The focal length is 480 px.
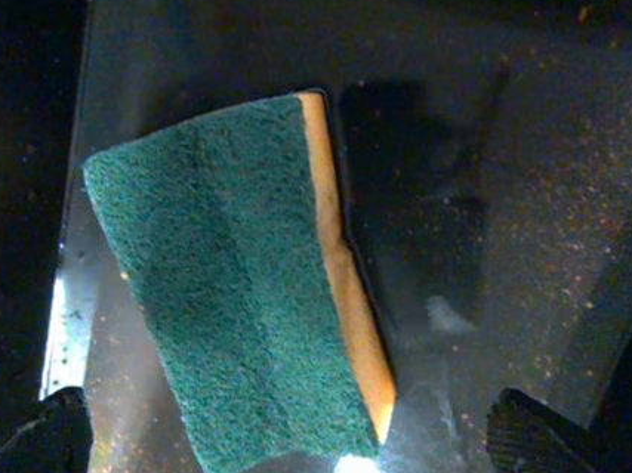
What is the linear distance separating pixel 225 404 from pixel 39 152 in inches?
3.40

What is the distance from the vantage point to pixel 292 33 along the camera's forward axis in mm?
128

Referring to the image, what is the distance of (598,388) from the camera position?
0.140 m

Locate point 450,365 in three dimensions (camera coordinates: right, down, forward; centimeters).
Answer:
(4.0, 3.9, 14.4)

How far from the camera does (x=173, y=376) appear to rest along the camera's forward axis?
11.6 centimetres

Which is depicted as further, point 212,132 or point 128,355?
point 128,355

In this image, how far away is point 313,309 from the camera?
0.359 feet

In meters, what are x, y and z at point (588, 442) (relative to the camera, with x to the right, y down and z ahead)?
(0.040, 0.031, 0.073)

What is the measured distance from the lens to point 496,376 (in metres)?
0.144

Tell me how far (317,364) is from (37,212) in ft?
0.302

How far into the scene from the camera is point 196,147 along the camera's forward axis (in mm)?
105

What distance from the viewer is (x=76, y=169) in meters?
0.141

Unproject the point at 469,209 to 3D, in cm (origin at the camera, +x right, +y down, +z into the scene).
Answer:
(4.2, -0.7, 13.4)

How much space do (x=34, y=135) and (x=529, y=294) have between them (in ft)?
0.471

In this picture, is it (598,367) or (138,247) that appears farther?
(598,367)

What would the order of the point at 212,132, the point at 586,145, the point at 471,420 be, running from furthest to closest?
the point at 471,420 → the point at 586,145 → the point at 212,132

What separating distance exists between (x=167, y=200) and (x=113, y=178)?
1.4 cm

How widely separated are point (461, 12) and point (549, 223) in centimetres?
6.0

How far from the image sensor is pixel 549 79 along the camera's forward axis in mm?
125

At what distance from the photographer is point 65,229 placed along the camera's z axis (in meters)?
0.146

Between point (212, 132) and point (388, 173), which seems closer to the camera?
point (212, 132)

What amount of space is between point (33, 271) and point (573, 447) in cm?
14.1

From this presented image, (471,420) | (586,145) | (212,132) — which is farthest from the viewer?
(471,420)
